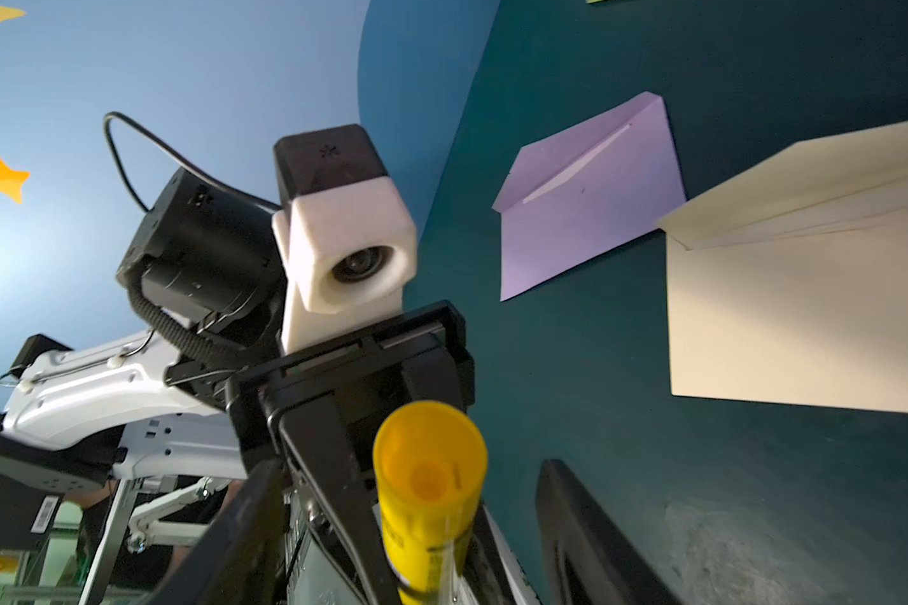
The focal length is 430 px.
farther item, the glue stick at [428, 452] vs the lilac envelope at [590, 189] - The lilac envelope
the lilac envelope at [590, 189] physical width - 11.7 centimeters
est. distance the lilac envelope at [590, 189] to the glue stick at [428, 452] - 37.0 centimeters
